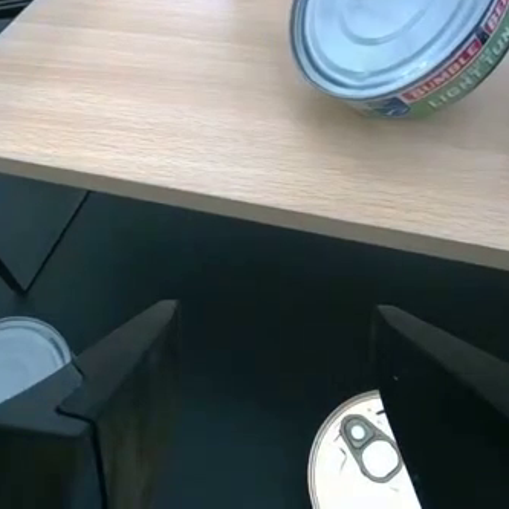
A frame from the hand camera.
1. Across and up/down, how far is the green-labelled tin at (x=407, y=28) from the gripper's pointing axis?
Right by 5.4 cm; up by 6.4 cm
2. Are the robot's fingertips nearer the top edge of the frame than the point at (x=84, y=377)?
Yes
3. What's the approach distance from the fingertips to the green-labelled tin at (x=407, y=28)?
10.3 cm
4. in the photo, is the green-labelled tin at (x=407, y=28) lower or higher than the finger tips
Higher
